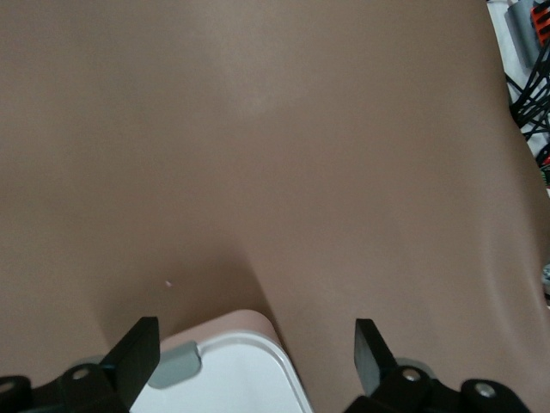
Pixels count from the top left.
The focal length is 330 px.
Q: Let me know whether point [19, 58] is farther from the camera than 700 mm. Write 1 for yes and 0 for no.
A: 0
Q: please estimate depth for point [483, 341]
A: 535 mm
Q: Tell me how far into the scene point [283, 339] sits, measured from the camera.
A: 526 mm
